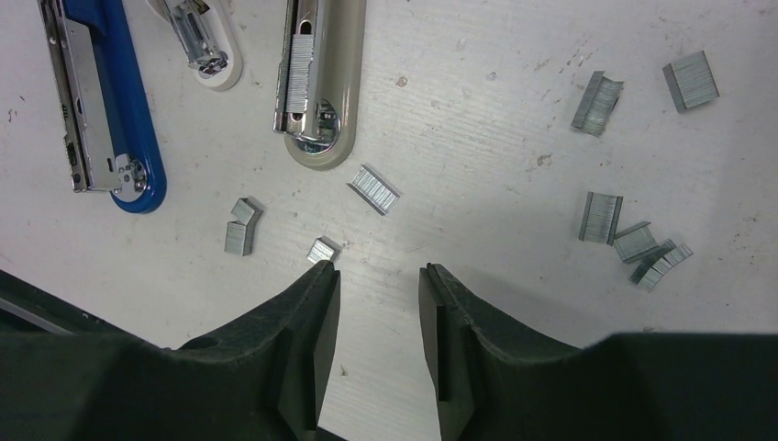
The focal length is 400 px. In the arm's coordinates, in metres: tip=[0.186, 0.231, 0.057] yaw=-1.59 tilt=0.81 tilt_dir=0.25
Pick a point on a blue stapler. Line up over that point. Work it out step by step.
Blue stapler: at (112, 147)
Going straight down, the gripper lands at: (408, 245)
Gap right in the picture ≈ -0.165 m
Gap up in the picture ≈ 0.051 m
Picture right, in the arm's axes = (cos(yaw), sin(yaw)) = (cos(-1.59), sin(-1.59)) = (-0.019, -1.000)
Picture up, in the arm's axes = (-sin(yaw), cos(yaw)) = (1.000, -0.019)
Move = gap right × picture right + gap up × picture up = -0.165 × (-0.019, -1.000) + 0.051 × (1.000, -0.019) = (0.054, 0.164) m
Goal = tip + move = (0.186, 0.231) + (0.054, 0.164) = (0.240, 0.395) m
Distance to move = √(0.054² + 0.164²) = 0.173 m
Already lined up (within 0.02 m)? 0.173 ≥ 0.02, so no
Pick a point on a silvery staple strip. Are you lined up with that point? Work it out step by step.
Silvery staple strip: at (604, 89)
Going straight down, the gripper lands at: (408, 245)
Gap right in the picture ≈ 0.086 m
Gap up in the picture ≈ 0.073 m
Picture right, in the arm's axes = (cos(yaw), sin(yaw)) = (cos(-1.59), sin(-1.59)) = (-0.019, -1.000)
Picture up, in the arm's axes = (-sin(yaw), cos(yaw)) = (1.000, -0.019)
Move = gap right × picture right + gap up × picture up = 0.086 × (-0.019, -1.000) + 0.073 × (1.000, -0.019) = (0.071, -0.087) m
Goal = tip + move = (0.186, 0.231) + (0.071, -0.087) = (0.257, 0.144) m
Distance to move = √(0.071² + (-0.087)²) = 0.112 m
Lined up (within 0.02 m)? 0.112 ≥ 0.02, so no
